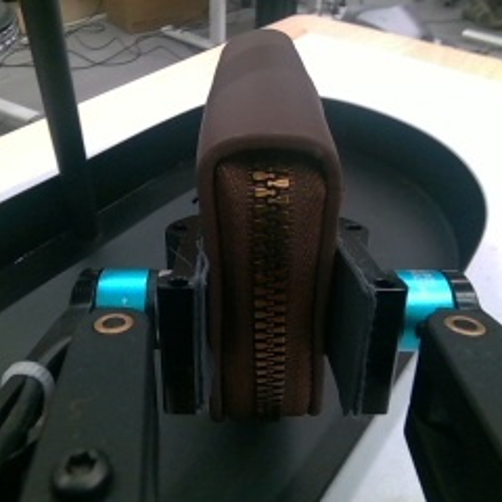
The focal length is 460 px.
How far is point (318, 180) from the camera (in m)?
0.081
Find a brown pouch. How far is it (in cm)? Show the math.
Position in the image: (268, 166)
Endpoints: (201, 223), (335, 223)
Size in the image = 335 - 201 = 134 px
Real size: about 2.5 cm
Distance from the camera = focal length * real size / size in the image = 460 * 2.5 / 134 = 8.6 cm
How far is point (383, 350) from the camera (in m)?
0.081
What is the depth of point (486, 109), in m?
0.316
